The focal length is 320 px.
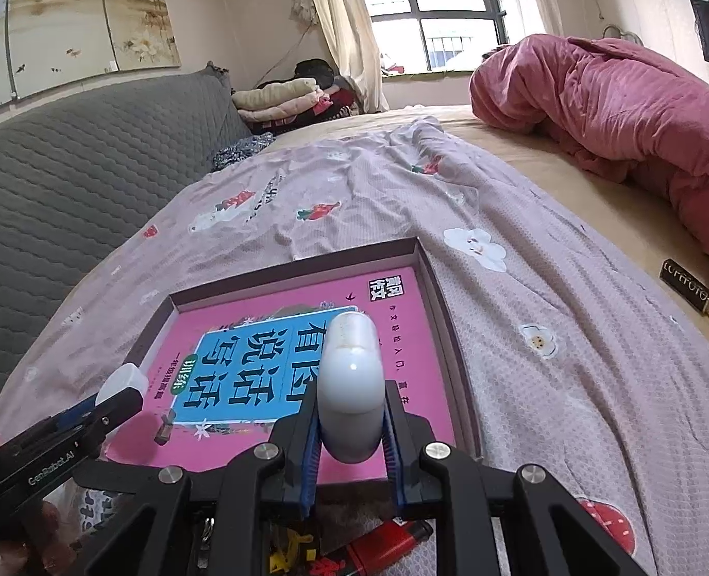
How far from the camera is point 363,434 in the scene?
0.09 meters

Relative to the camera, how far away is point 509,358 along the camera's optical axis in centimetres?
20.0

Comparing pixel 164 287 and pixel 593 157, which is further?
pixel 593 157

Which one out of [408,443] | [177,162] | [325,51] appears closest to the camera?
[408,443]

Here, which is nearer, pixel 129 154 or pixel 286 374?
pixel 286 374

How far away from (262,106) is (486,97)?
4.493ft

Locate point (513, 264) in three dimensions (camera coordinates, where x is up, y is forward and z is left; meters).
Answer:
(0.027, 0.302, -0.167)

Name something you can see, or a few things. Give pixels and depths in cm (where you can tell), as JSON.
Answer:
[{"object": "small white rounded case", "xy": [350, 387], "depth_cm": 8.7}, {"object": "dark lettered bar", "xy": [690, 291]}, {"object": "printed sheet", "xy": [587, 387], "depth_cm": 17.0}, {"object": "rolled pink blanket", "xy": [665, 118]}, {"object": "red lighter", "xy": [387, 545], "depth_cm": 12.0}]

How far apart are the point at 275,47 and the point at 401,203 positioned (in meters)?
2.65

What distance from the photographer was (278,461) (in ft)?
0.23

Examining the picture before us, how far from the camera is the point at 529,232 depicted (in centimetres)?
30.8

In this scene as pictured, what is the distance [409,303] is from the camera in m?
0.27

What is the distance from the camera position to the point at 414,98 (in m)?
2.44

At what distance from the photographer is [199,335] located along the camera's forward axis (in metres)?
0.31

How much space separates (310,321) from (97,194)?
2.853ft

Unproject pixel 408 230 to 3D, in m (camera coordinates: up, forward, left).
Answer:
(0.073, 0.390, -0.067)

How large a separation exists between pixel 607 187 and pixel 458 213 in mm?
345

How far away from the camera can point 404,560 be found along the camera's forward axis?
119 mm
